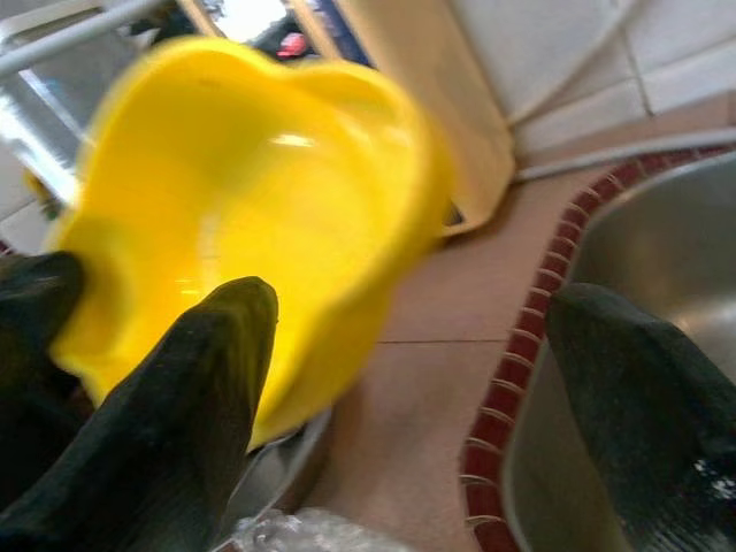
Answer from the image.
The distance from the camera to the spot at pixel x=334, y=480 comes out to 0.269 m.
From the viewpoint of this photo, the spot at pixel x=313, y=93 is 0.102 m away.
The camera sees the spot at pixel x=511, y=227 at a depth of 0.381 m.
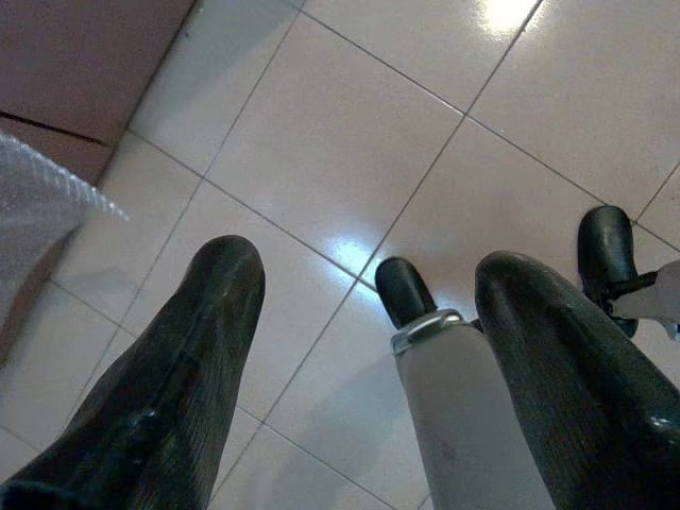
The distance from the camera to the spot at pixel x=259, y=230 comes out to 0.688 m.
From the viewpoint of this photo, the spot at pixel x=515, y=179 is 0.632 m away.
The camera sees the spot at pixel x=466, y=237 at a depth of 0.656 m.
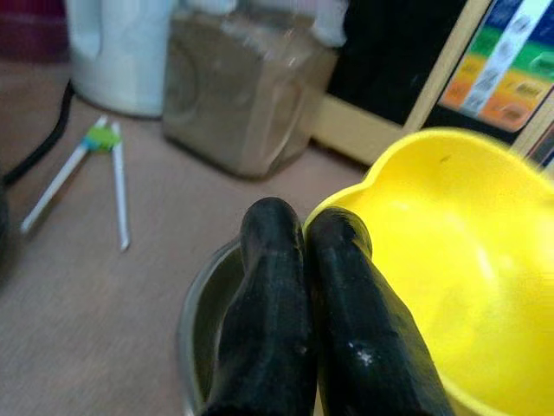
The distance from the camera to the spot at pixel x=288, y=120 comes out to 0.272 m.
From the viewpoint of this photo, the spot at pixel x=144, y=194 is 0.247 m away.
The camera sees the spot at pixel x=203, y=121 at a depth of 0.274 m.
